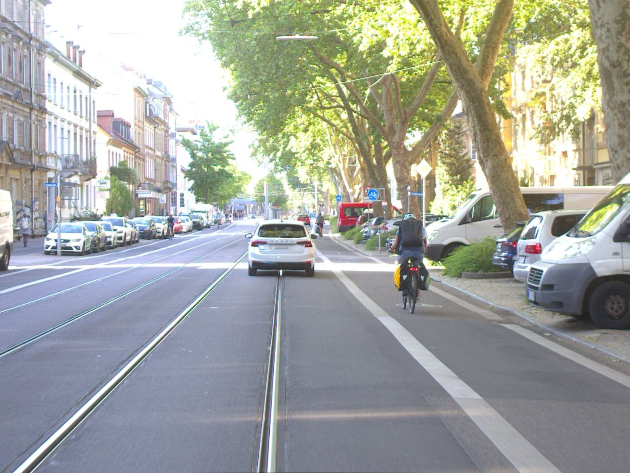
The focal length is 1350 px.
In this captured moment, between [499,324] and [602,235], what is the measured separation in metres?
2.22

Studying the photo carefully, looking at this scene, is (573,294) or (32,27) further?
(32,27)

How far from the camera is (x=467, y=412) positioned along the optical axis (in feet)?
34.8

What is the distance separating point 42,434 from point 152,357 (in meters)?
5.23

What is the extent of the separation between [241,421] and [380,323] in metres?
9.47

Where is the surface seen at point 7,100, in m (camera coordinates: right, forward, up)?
(-16.31, 71.31, 7.16)

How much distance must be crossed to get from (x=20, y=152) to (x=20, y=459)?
6662 cm

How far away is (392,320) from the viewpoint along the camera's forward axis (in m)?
19.9

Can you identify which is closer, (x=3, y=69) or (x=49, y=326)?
(x=49, y=326)

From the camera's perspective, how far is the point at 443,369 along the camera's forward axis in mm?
13737

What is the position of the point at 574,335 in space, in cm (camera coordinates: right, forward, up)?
(354, 1847, -134)

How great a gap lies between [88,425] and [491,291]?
1849 centimetres

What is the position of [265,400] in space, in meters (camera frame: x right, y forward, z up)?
(-0.41, 11.13, -1.34)

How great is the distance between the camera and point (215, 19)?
2272 inches

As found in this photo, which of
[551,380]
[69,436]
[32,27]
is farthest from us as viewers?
[32,27]

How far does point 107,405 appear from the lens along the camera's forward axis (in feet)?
36.3

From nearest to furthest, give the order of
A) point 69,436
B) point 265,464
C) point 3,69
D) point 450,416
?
point 265,464
point 69,436
point 450,416
point 3,69

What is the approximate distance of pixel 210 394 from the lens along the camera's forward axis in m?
11.5

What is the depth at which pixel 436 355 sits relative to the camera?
15.1 meters

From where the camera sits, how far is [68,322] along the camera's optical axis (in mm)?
19715

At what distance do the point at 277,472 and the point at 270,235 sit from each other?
84.2ft

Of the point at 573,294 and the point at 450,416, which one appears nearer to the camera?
the point at 450,416

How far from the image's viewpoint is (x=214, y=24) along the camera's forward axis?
195 feet
